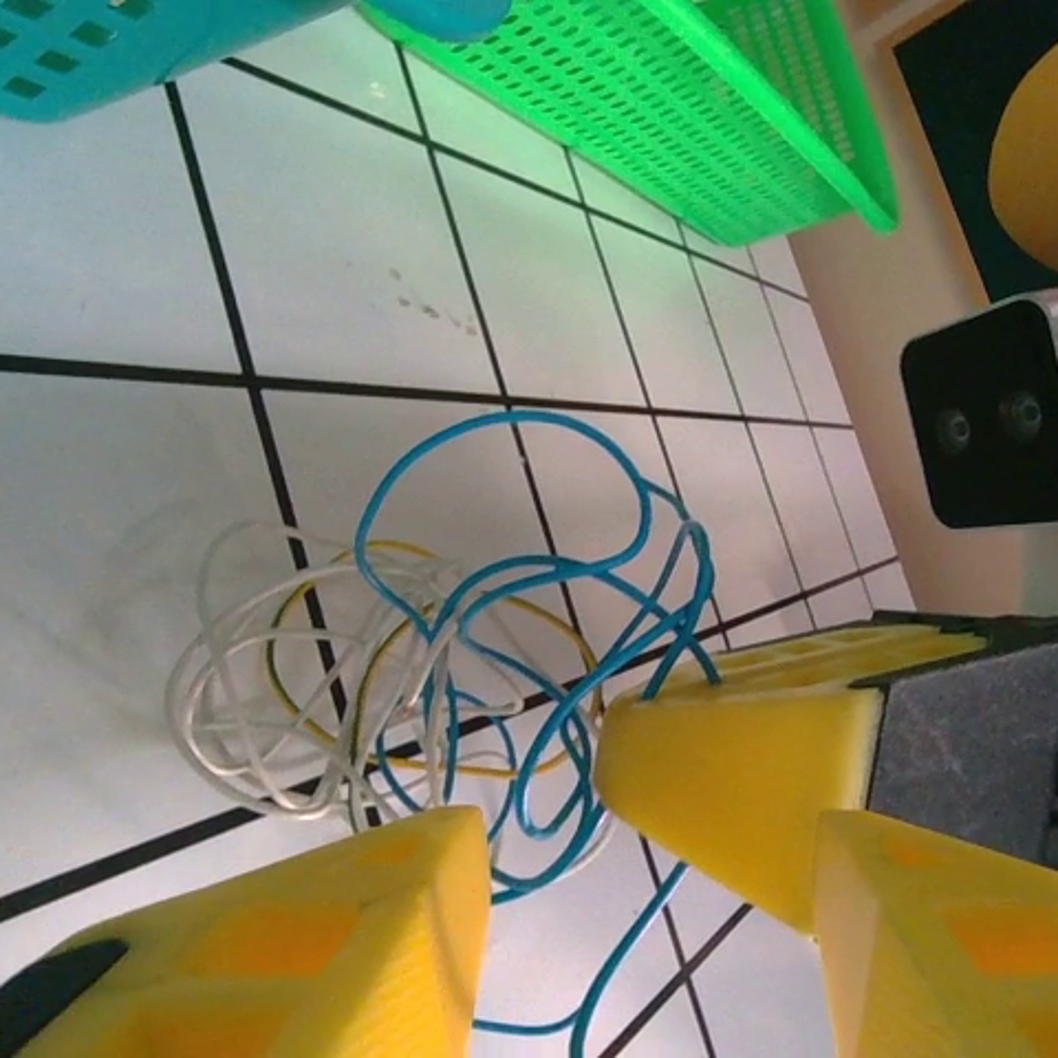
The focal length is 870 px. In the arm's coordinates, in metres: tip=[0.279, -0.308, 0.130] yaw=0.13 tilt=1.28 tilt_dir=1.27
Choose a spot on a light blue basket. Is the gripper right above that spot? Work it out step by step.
Light blue basket: at (38, 60)
Going straight down, the gripper lands at: (93, 952)
Error right in the image ~ -0.077 m
Error up in the image ~ 0.140 m
Image right, in the arm's axes = (cos(yaw), sin(yaw)) = (cos(0.13), sin(0.13)) = (0.992, 0.130)
Image up, in the arm's axes = (-sin(yaw), cos(yaw)) = (-0.130, 0.992)
Move = error right * image right + error up * image up = -0.077 * (0.992, 0.130) + 0.140 * (-0.130, 0.992) = (-0.095, 0.129) m
New position = tip + move = (0.279, -0.308) + (-0.095, 0.129) = (0.184, -0.179) m
Distance to move = sqrt((-0.095)**2 + 0.129**2) = 0.160 m
Lined up (within 0.02 m)? 0.160 >= 0.02, so no
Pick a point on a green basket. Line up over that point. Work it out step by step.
Green basket: at (679, 122)
Going straight down, the gripper lands at: (93, 952)
Error right in the image ~ 0.098 m
Error up in the image ~ 0.328 m
Image right, in the arm's axes = (cos(yaw), sin(yaw)) = (cos(0.13), sin(0.13)) = (0.992, 0.130)
Image up, in the arm's axes = (-sin(yaw), cos(yaw)) = (-0.130, 0.992)
Move = error right * image right + error up * image up = 0.098 * (0.992, 0.130) + 0.328 * (-0.130, 0.992) = (0.055, 0.338) m
New position = tip + move = (0.279, -0.308) + (0.055, 0.338) = (0.334, 0.030) m
Distance to move = sqrt(0.055**2 + 0.338**2) = 0.342 m
Lined up before moving (within 0.02 m)? 0.342 >= 0.02, so no
